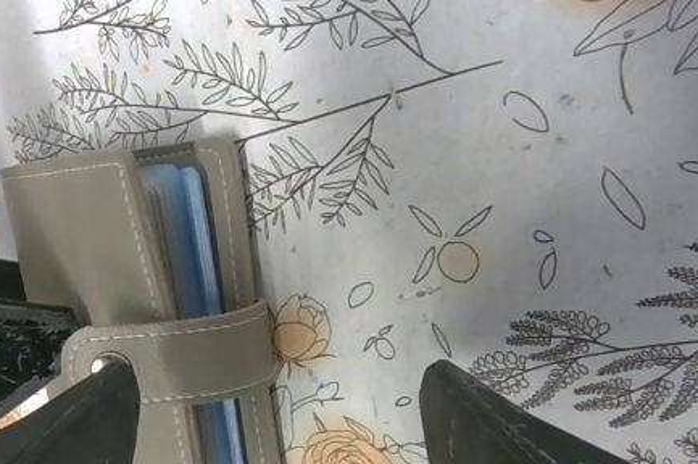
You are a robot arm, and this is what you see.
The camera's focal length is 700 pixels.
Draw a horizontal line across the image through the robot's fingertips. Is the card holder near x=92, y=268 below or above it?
The card holder near x=92, y=268 appears above the robot's fingertips in the image.
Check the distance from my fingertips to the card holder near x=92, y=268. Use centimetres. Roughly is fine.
Roughly 6cm.
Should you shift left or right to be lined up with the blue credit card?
Going by the photo, left.
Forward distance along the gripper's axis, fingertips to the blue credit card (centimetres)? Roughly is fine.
Approx. 5cm.
